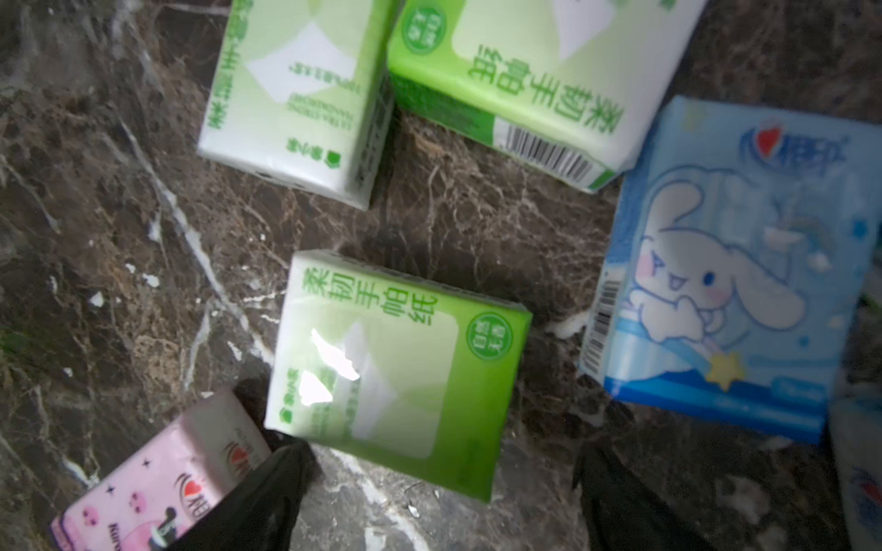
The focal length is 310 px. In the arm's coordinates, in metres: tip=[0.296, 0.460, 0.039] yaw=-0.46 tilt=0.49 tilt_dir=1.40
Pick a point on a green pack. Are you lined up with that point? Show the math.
Green pack: pixel (399, 351)
Going straight down, the gripper lands at: (438, 457)
Gap right in the image ≈ -0.010 m
Gap up in the image ≈ 0.032 m
Image right, in the arm's axes = (cos(yaw), sin(yaw)) = (cos(-0.46), sin(-0.46)) = (0.896, -0.444)
Image up, in the arm's axes = (-sin(yaw), cos(yaw)) = (0.444, 0.896)
Move = gap right × image right + gap up × image up = -0.010 × (0.896, -0.444) + 0.032 × (0.444, 0.896) = (0.005, 0.033) m
New position = tip + move = (0.296, 0.460) + (0.005, 0.033) = (0.301, 0.493) m
Distance to move = √(0.005² + 0.033²) = 0.033 m
Lined up (within 0.02 m)? 0.033 ≥ 0.02, so no
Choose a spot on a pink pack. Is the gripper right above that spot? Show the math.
Pink pack: pixel (172, 480)
Going straight down, the gripper lands at: (438, 457)
Gap right in the image ≈ -0.089 m
Gap up in the image ≈ -0.012 m
Image right, in the arm's axes = (cos(yaw), sin(yaw)) = (cos(-0.46), sin(-0.46)) = (0.896, -0.444)
Image up, in the arm's axes = (-sin(yaw), cos(yaw)) = (0.444, 0.896)
Move = gap right × image right + gap up × image up = -0.089 × (0.896, -0.444) + (-0.012) × (0.444, 0.896) = (-0.085, 0.029) m
New position = tip + move = (0.296, 0.460) + (-0.085, 0.029) = (0.211, 0.489) m
Distance to move = √((-0.085)² + 0.029²) = 0.090 m
Lined up (within 0.02 m)? 0.090 ≥ 0.02, so no
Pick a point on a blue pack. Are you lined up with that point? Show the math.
Blue pack: pixel (745, 226)
Going straight down, the gripper lands at: (438, 457)
Gap right in the image ≈ 0.075 m
Gap up in the image ≈ 0.063 m
Image right, in the arm's axes = (cos(yaw), sin(yaw)) = (cos(-0.46), sin(-0.46)) = (0.896, -0.444)
Image up, in the arm's axes = (-sin(yaw), cos(yaw)) = (0.444, 0.896)
Move = gap right × image right + gap up × image up = 0.075 × (0.896, -0.444) + 0.063 × (0.444, 0.896) = (0.095, 0.023) m
New position = tip + move = (0.296, 0.460) + (0.095, 0.023) = (0.391, 0.483) m
Distance to move = √(0.095² + 0.023²) = 0.098 m
Lined up (within 0.02 m)? 0.098 ≥ 0.02, so no
